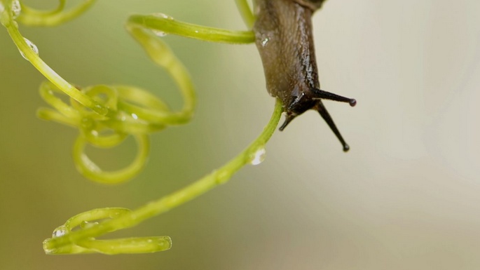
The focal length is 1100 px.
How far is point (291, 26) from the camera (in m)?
0.131
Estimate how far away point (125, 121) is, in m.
0.134
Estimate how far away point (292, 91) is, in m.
0.132
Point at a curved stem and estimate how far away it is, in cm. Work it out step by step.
Pixel: (149, 209)
Opposite edges: (46, 252), (280, 114)
Size in pixels = √((280 - 46)² + (252 - 114)²) = 272 px
Physical size ≈ 2.9 cm
Depth = focal length · physical size / size in pixels = 1100 · 2.9 / 272 = 11.7 cm
